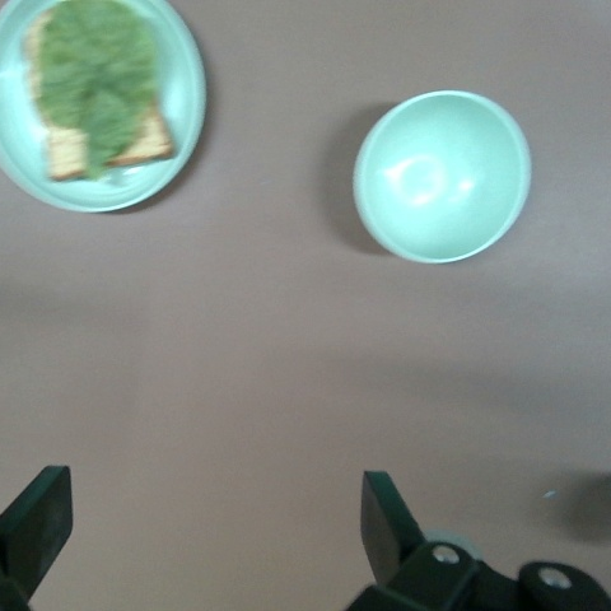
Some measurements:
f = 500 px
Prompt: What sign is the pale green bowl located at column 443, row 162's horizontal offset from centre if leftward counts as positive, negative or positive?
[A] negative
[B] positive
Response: [A] negative

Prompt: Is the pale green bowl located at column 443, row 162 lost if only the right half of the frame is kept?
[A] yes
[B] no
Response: [B] no

